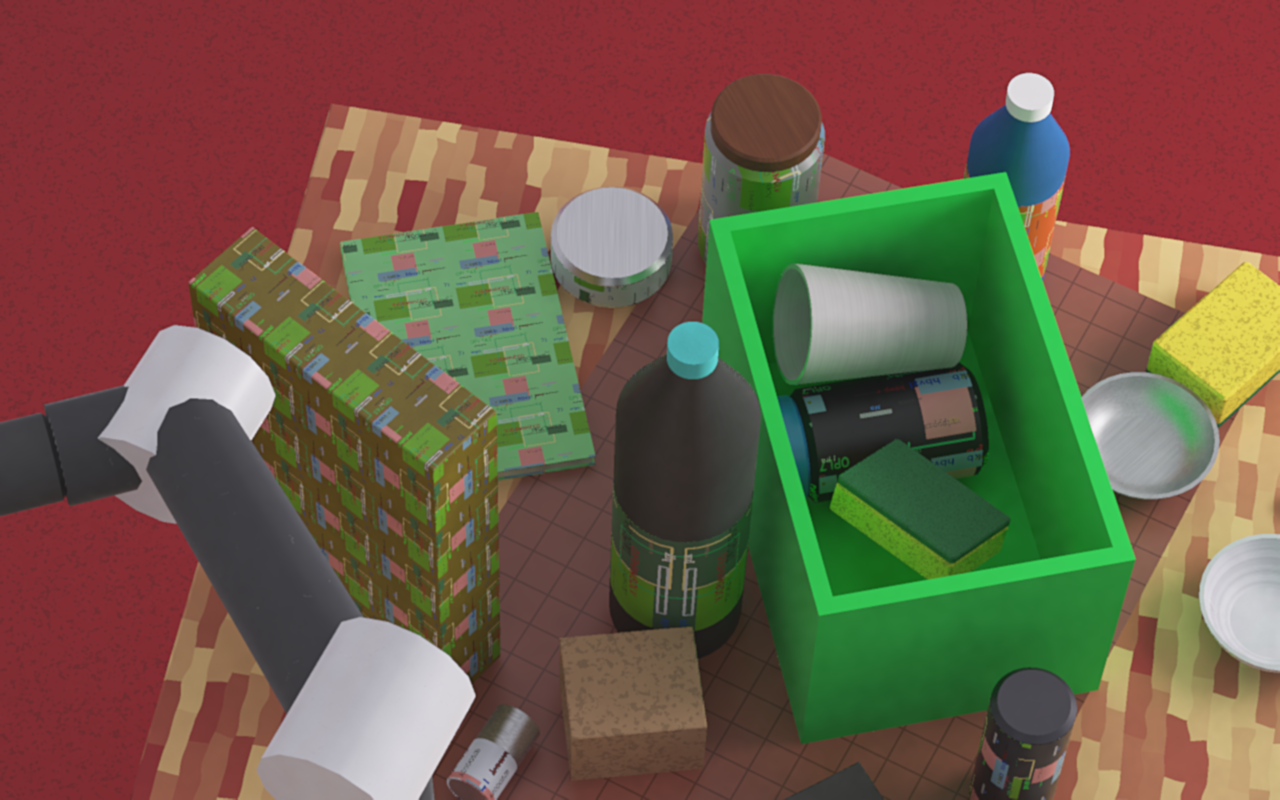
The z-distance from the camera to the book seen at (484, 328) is 8.0 feet.
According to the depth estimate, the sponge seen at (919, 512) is 7.4 feet from the camera.
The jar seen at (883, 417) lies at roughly 7.6 feet from the camera.
